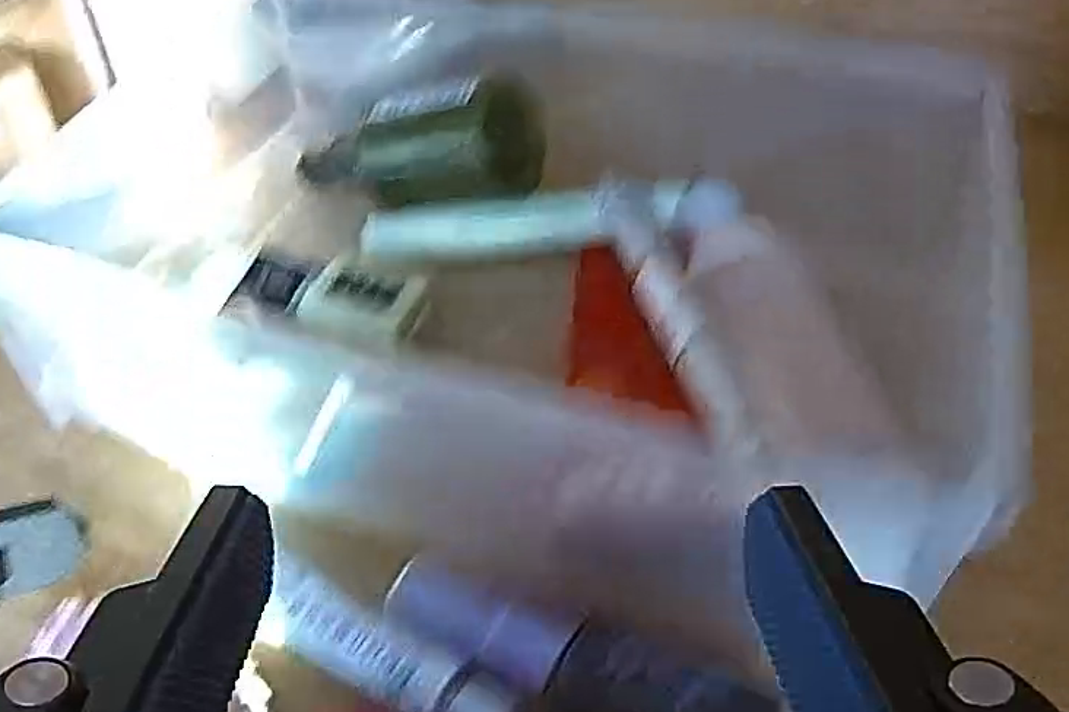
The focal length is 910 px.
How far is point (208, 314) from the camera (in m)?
0.181
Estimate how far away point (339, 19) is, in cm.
31.7
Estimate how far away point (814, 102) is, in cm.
25.9
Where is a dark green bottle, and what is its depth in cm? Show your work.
Location: (465, 139)
Opposite edges: (415, 89), (426, 201)
Size in pixels = sqrt((426 - 415)^2 + (201 - 89)^2) = 113 px
Real size: about 3.7 cm
Distance = focal length * real size / size in pixels = 910 * 3.7 / 113 = 29.8 cm
